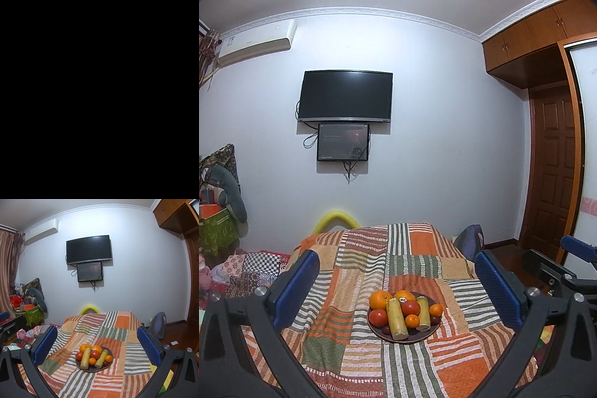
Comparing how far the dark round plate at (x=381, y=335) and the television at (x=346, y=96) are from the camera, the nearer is the dark round plate.
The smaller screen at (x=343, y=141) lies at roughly 1.31m from the camera.
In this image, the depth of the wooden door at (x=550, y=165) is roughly 1.54m.
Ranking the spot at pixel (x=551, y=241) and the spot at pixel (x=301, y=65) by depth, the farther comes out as the spot at pixel (x=551, y=241).
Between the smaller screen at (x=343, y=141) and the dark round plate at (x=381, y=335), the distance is 1.27m.
